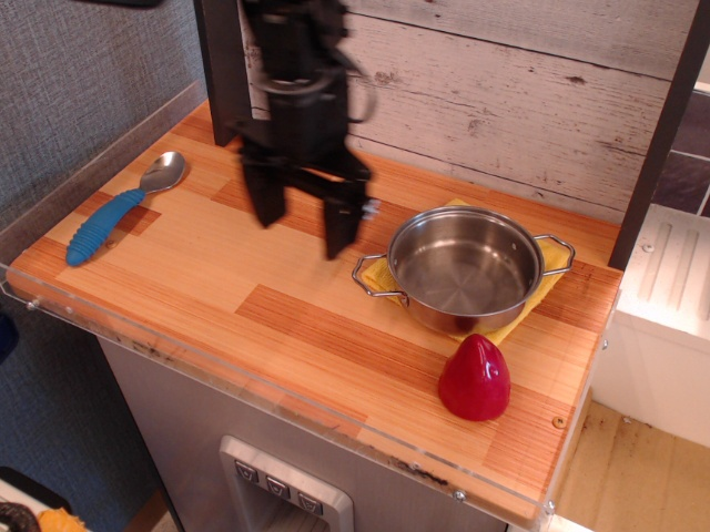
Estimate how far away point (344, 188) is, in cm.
38.3
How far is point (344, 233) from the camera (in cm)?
39.7
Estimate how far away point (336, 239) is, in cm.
39.9
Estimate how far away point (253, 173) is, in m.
0.414
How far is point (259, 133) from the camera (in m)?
0.406
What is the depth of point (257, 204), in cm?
43.1
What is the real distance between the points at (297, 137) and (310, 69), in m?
0.041
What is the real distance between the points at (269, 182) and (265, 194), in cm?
0.9
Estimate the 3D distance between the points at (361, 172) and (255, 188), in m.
0.082
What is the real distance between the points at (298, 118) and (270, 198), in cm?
8.4
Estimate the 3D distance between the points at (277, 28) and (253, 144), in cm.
9.2
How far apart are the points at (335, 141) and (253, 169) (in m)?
0.055
